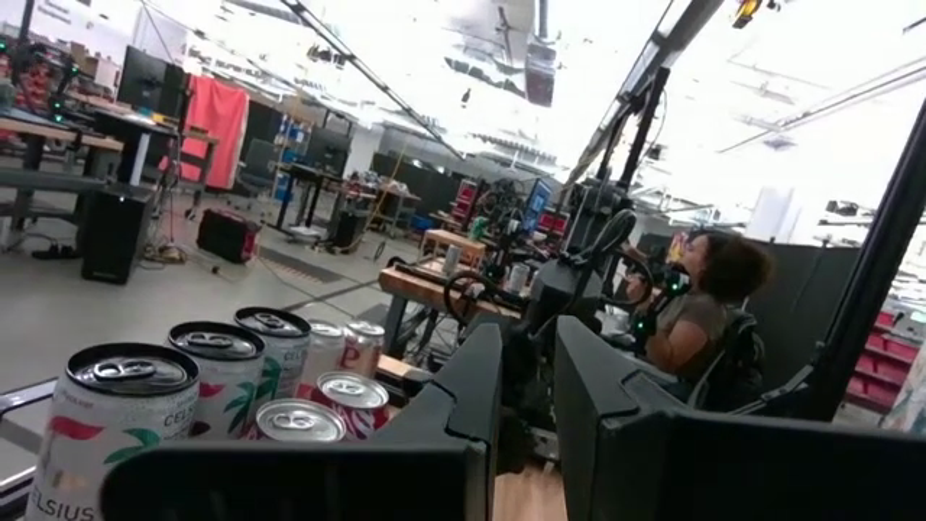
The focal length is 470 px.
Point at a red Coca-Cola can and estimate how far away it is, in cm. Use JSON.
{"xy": [365, 335], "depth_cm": 63.0}
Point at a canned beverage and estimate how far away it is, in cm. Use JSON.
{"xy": [126, 391], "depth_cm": 20.1}
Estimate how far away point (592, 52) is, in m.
4.08
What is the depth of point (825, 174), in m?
4.27
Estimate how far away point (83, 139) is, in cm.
295.0
